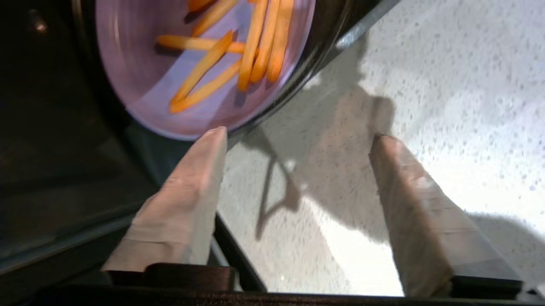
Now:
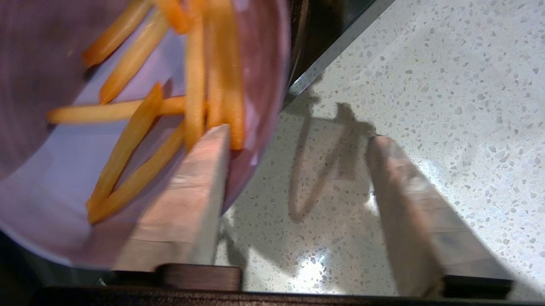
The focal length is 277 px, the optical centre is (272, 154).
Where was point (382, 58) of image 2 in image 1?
[416, 23]
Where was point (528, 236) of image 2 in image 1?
[520, 172]
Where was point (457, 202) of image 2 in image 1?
[465, 142]
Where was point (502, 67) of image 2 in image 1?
[517, 33]
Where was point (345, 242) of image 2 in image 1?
[370, 168]
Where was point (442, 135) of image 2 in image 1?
[459, 87]
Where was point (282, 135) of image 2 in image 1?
[330, 83]
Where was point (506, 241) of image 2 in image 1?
[502, 175]
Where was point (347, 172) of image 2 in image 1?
[378, 114]
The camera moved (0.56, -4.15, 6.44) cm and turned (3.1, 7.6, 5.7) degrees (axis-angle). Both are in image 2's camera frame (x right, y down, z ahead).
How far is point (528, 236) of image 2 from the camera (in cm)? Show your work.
Same point in image 1: (520, 172)
Lens distortion: small
Corrected for the turn = (520, 172) rotated by (-3.1, -7.6, -5.7) degrees = (462, 164)
Shift in y = 164 - 236 = -72 px
Pixels from centre = 164 - 154 = 10 px
Depth = (focal length * move down - pixels from centre * move ahead) / shift = (277 * (-4.15) - 10 * 6.44) / (-72) = (-1149.55 - 64.4) / (-72) = -1213.95 / (-72) = 16.9 cm
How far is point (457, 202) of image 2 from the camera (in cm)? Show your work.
Same point in image 1: (465, 142)
Lens distortion: small
Corrected for the turn = (465, 142) rotated by (-3.1, -7.6, -5.7) degrees = (413, 141)
Shift in y = 141 - 202 = -61 px
Pixels from centre = 141 - 154 = -13 px
Depth = (focal length * move down - pixels from centre * move ahead) / shift = (277 * (-4.15) - (-13) * 6.44) / (-61) = (-1149.55 - (-83.72)) / (-61) = -1065.83 / (-61) = 17.5 cm
